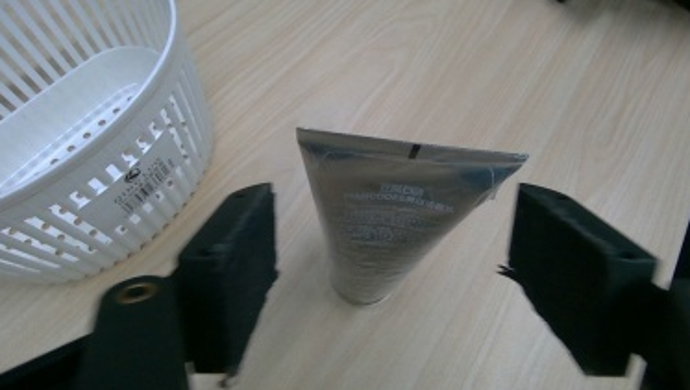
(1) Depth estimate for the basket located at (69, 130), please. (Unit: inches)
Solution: ~10.1 in
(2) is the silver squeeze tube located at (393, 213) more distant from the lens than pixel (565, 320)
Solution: yes
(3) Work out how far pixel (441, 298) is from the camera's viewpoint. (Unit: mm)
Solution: ~233 mm
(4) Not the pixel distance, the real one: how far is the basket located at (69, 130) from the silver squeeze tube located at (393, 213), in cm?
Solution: ~23.6 cm
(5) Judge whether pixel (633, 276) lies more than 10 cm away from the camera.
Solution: no
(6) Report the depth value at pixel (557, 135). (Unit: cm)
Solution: ~28.6 cm
